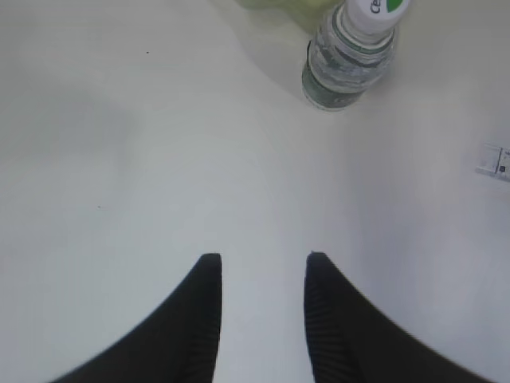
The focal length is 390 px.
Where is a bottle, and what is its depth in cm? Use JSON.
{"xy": [351, 48], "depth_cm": 25.2}
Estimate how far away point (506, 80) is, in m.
0.38
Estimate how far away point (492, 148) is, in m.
0.38
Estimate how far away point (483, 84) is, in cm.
38.2
